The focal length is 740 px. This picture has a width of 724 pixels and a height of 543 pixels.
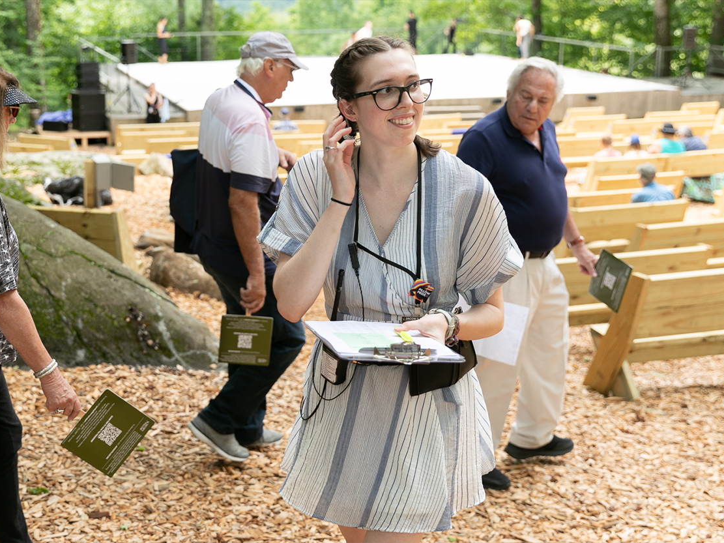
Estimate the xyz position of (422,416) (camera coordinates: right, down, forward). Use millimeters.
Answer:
(148, 355, 1800)

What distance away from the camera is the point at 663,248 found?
17.8 feet

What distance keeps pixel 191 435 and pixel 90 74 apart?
19583mm

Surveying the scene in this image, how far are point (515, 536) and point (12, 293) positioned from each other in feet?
7.00

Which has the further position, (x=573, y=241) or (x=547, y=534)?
(x=573, y=241)

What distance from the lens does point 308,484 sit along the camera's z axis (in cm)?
188

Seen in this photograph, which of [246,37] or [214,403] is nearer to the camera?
[214,403]

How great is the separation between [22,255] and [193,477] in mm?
1616

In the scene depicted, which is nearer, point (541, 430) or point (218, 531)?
point (218, 531)

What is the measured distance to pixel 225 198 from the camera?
3.21 m

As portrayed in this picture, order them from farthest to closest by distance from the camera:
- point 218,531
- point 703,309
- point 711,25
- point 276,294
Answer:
1. point 711,25
2. point 703,309
3. point 218,531
4. point 276,294

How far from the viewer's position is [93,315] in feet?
13.1

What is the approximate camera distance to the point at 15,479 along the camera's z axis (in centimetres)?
246

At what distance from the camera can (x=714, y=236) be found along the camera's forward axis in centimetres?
563

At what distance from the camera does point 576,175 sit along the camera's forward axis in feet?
36.4

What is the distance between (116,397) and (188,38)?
31664mm

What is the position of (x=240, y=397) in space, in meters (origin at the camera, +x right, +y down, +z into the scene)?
(-0.55, 0.56, 3.32)

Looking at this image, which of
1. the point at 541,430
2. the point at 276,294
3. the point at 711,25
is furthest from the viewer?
the point at 711,25

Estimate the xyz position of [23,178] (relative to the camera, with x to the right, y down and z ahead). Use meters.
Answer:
(-3.38, -0.92, 7.45)

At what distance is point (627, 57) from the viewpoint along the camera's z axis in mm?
33908

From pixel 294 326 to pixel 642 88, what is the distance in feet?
68.3

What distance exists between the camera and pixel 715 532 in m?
3.01

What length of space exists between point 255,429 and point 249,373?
14.3 inches
